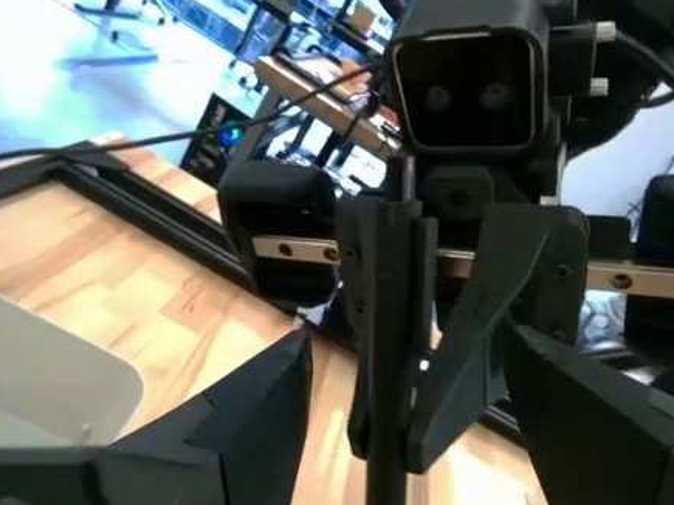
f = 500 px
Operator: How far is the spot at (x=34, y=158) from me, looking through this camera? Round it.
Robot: Approx. 0.53 m
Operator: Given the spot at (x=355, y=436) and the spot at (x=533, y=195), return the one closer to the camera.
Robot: The spot at (x=355, y=436)
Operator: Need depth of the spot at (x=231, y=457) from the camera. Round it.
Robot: Approx. 0.06 m
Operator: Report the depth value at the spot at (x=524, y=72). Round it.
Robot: Approx. 0.15 m
